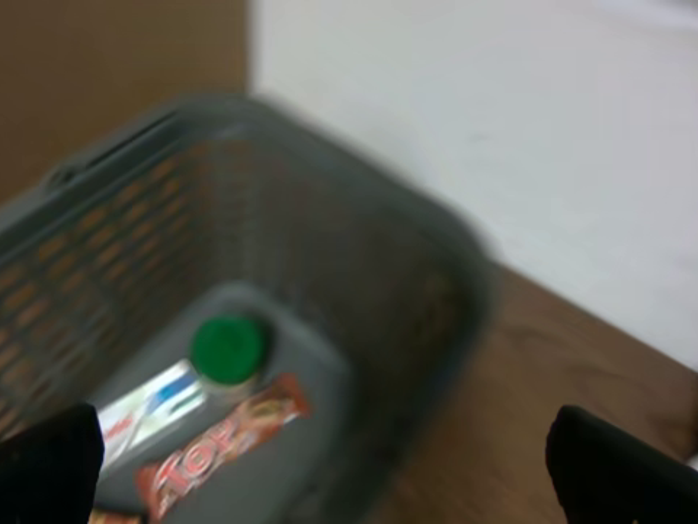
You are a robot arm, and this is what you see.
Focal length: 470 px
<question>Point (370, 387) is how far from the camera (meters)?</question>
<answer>0.510 meters, roughly.</answer>
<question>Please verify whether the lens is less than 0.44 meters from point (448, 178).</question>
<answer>no</answer>
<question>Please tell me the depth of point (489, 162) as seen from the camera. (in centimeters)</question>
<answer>The camera is 60.5 centimeters from point (489, 162).</answer>
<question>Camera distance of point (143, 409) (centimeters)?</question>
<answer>It's roughly 45.9 centimeters from the lens.</answer>
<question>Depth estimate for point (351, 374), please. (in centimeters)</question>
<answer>Close to 52.5 centimeters.</answer>
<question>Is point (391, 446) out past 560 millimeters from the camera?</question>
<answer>no</answer>
